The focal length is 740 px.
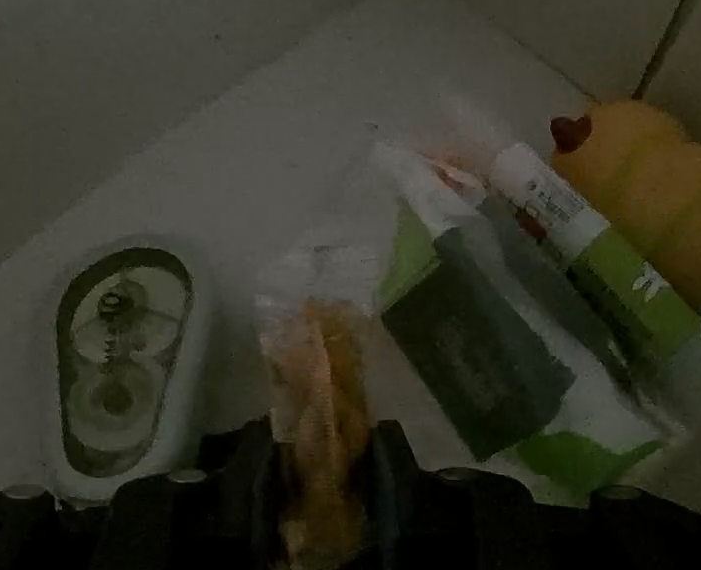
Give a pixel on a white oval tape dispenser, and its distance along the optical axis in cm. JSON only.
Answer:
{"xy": [125, 376], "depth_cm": 17.3}

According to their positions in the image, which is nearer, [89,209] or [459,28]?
[89,209]

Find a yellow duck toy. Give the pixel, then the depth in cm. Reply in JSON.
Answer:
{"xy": [676, 196], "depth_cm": 18.1}

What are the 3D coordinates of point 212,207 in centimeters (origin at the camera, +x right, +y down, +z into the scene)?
(-4.2, -2.4, 22.4)

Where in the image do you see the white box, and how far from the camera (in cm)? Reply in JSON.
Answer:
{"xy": [31, 77], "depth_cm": 17.5}

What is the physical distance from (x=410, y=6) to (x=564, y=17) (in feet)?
0.195

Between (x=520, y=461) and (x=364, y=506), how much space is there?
1.63 inches

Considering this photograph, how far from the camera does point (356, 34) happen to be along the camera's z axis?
251 mm

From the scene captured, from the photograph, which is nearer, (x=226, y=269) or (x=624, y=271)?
(x=624, y=271)

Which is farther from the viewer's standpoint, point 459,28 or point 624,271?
point 459,28

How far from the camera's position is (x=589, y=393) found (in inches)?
6.05

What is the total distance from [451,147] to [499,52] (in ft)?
0.150

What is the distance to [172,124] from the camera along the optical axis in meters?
0.231

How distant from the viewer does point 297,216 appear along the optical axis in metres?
0.224

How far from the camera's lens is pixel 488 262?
0.520ft

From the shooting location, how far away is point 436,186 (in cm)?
17.0

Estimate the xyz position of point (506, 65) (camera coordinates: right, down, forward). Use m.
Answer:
(0.055, -0.076, 0.247)

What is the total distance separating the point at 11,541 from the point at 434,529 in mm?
56

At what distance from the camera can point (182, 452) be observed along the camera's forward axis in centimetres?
16.2

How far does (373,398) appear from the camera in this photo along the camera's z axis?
0.182 m
